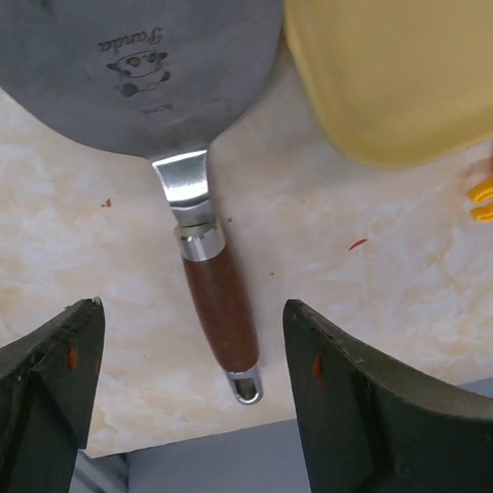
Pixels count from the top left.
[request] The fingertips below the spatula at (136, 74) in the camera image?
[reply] yes
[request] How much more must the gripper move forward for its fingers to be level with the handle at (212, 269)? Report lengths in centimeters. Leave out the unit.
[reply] 3.4
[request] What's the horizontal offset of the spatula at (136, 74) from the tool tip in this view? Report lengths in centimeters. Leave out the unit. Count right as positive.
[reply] -1.6
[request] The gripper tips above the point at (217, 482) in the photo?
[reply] yes
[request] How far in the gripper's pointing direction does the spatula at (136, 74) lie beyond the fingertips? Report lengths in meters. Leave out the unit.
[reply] 0.049
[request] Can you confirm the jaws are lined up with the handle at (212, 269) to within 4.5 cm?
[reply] yes
